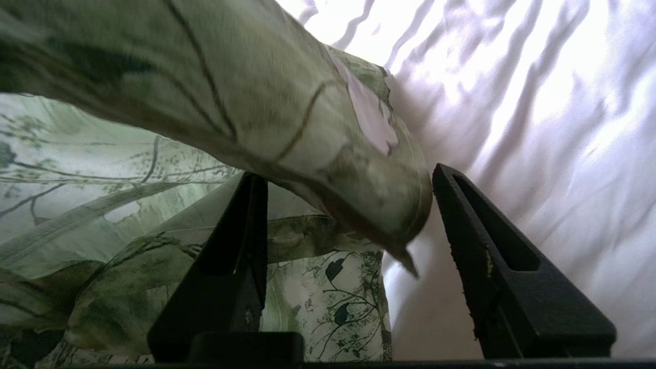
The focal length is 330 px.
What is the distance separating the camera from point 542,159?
0.908 ft

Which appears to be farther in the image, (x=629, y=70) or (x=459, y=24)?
(x=459, y=24)

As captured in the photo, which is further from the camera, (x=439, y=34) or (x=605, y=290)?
(x=439, y=34)

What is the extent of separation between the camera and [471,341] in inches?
10.95

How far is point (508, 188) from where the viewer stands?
28.8cm

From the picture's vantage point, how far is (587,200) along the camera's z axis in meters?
0.266

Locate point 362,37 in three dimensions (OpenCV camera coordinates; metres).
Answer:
(0.036, -0.160, 0.352)

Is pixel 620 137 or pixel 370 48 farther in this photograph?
pixel 370 48

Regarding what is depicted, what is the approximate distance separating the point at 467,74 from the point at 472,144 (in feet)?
0.215

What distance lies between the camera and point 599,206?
0.859 ft

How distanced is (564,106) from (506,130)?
0.155 ft

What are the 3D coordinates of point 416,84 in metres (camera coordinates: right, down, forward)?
(0.086, -0.099, 0.320)

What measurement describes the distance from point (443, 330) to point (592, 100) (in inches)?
8.99

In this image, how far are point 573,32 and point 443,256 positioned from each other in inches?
8.67

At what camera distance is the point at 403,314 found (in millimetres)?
309

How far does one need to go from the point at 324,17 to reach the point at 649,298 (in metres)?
0.389

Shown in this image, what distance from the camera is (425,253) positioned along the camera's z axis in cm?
30.5

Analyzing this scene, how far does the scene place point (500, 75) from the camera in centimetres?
29.2

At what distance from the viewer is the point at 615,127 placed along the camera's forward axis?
0.257 metres

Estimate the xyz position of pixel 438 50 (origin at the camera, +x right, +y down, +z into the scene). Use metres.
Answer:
(0.106, -0.130, 0.314)

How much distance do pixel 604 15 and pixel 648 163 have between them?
0.125 meters
